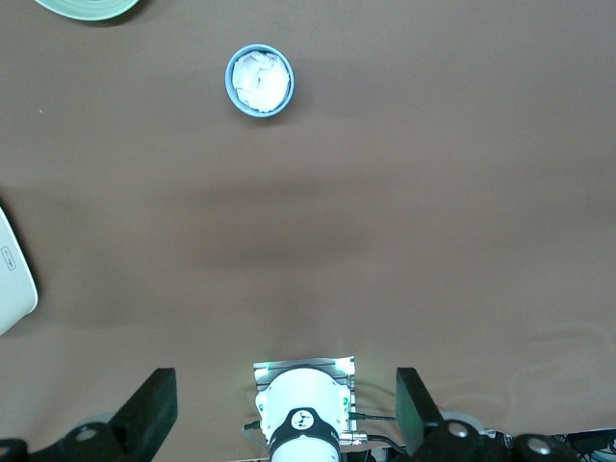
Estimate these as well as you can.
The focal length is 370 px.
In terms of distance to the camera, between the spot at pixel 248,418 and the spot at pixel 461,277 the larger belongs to the spot at pixel 248,418.
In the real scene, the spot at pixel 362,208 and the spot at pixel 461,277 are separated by 22.9 cm, point to point.
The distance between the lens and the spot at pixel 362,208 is 60.5 cm.
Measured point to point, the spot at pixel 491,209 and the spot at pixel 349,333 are 33.1 cm apart.
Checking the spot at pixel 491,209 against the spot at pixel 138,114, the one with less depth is the spot at pixel 138,114.
